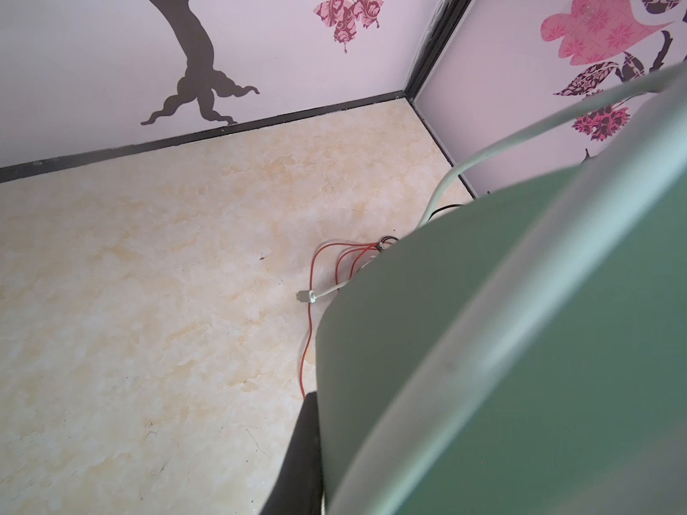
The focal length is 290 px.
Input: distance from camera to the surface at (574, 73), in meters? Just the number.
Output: 0.575
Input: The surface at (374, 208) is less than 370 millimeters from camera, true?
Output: no
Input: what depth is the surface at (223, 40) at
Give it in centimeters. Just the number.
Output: 51.1
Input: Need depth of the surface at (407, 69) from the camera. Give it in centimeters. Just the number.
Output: 83.2
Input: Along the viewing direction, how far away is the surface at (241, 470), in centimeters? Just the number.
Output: 43.6
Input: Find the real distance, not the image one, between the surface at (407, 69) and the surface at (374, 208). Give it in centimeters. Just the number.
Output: 44.9
